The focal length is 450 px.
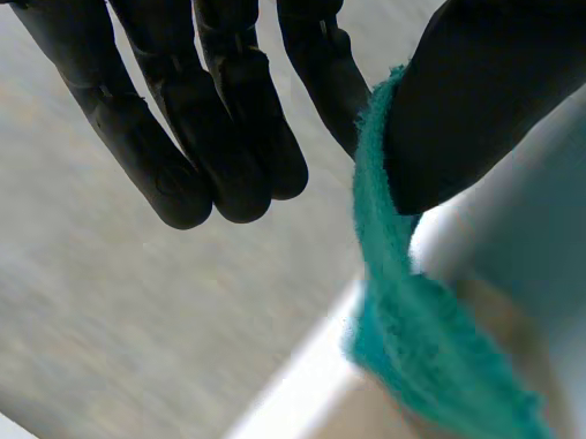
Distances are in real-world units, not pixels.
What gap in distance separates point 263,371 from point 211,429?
93mm

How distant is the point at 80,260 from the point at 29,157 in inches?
5.02

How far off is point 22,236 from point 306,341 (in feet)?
1.162

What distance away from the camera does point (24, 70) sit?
498 millimetres

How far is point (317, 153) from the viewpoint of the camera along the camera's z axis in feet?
1.890

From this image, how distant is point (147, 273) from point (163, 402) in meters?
0.157

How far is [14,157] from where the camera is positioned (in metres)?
0.498

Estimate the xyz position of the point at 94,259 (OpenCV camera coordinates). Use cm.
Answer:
(-22.8, 4.6, 51.5)

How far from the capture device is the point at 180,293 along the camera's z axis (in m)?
0.538

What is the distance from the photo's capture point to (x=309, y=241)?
0.574m

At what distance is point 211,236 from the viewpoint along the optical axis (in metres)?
0.546

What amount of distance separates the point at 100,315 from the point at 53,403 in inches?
4.41

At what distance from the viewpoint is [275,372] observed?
566 mm

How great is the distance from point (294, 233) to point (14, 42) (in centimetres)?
38.2

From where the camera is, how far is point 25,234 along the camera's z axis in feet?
1.638

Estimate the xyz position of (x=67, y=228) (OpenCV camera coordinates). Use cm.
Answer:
(-25.5, 1.1, 50.9)

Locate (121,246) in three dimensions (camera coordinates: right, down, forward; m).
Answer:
(-0.198, 0.031, 0.522)

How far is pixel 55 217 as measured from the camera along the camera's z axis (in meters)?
0.506
